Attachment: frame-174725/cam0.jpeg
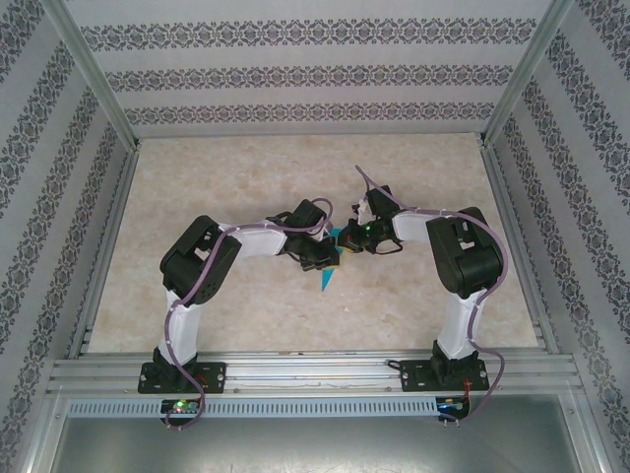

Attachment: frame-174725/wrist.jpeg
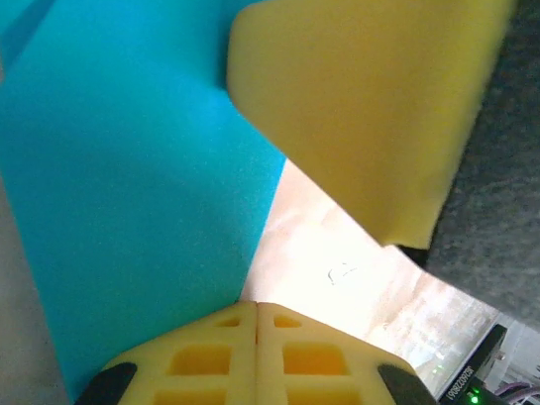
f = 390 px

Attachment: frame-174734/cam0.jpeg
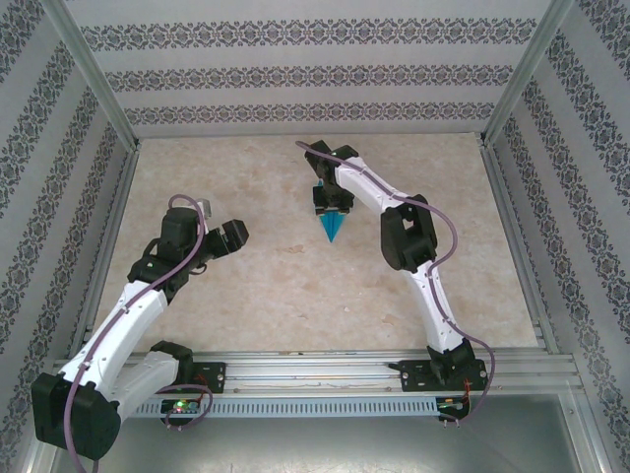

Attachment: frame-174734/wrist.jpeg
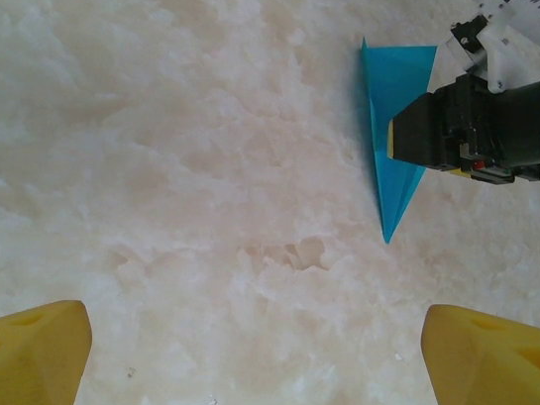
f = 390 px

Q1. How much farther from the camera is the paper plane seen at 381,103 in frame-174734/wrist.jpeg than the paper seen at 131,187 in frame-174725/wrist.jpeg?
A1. 32.9 cm

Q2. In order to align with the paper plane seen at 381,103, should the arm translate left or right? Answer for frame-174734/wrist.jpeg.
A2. right

